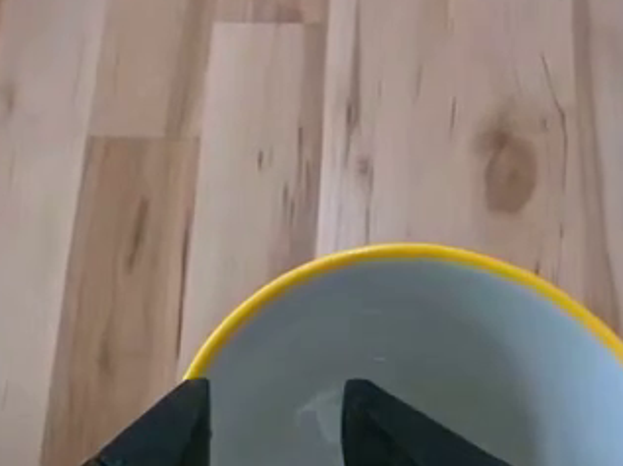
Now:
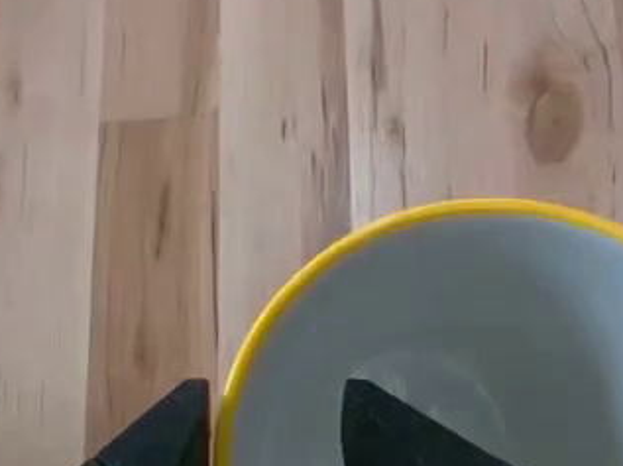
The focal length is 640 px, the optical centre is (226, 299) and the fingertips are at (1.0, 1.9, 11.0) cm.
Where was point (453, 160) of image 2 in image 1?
[414, 202]
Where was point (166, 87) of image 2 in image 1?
[153, 110]
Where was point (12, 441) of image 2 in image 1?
out of view
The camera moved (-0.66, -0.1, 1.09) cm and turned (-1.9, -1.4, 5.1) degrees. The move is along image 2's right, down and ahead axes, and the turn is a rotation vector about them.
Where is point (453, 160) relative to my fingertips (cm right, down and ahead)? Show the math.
Same point in image 1: (414, 202)
Lens distortion: small
With the camera's turn undone = (414, 202) rotated by (1.9, 1.4, -5.1) degrees = (422, 162)
Parallax in x = 422 − 453 = -31 px
Pixels from centre = 422 − 226 = 196 px
Depth = (focal length × move right − pixels from centre × move ahead) ÷ parallax = (640 × (-0.66) − 196 × 1.09) ÷ (-31) = (-422.4 − 213.64) ÷ (-31) = -636.04 ÷ (-31) = 20.5 cm
Right of the camera = (x − centre x) × depth ÷ focal length = (453 − 226) × 20.5 ÷ 640 = 7.3 cm
Down from the camera = (y − centre y) × depth ÷ focal length = (160 − 299) × 20.5 ÷ 640 = -4.5 cm
From the fingertips = (right, down, depth) − fingertips = (7.3, -4.5, 20.5) − (1.0, 1.9, 11.0) = (6.3, -6.4, 9.5) cm
Between the fingers? no
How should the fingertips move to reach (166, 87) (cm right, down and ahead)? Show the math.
Same point in image 1: (153, 110)
Lens distortion: small
With the camera's turn undone = (153, 110) rotated by (1.9, 1.4, -5.1) degrees = (151, 94)
Parallax in x = 151 − 166 = -15 px
Pixels from centre = 151 − 226 = -75 px
Depth = (focal length × move right − pixels from centre × move ahead) ÷ parallax = (640 × (-0.66) − (-75) × 1.09) ÷ (-15) = (-422.4 − (-81.75)) ÷ (-15) = -340.65 ÷ (-15) = 22.7 cm
Right of the camera = (x − centre x) × depth ÷ focal length = (166 − 226) × 22.7 ÷ 640 = -2.1 cm
Down from the camera = (y − centre y) × depth ÷ focal length = (87 − 299) × 22.7 ÷ 640 = -7.5 cm
From the fingertips = (right, down, depth) − fingertips = (-2.1, -7.5, 22.7) − (1.0, 1.9, 11.0) = (-3.1, -9.4, 11.7) cm
Between the fingers? no
